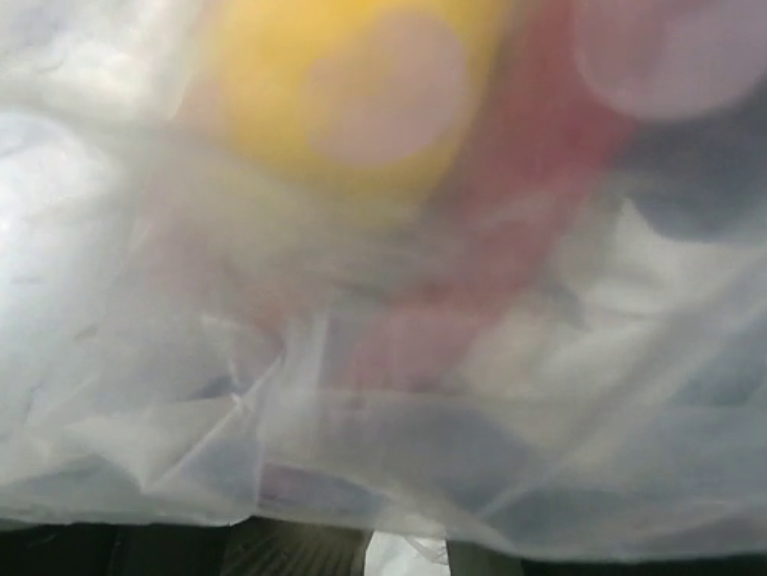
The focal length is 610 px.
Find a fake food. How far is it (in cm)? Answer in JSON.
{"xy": [355, 56], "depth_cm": 17.4}
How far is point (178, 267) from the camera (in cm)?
16.5
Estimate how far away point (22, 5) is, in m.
0.142
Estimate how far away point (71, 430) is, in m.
0.158
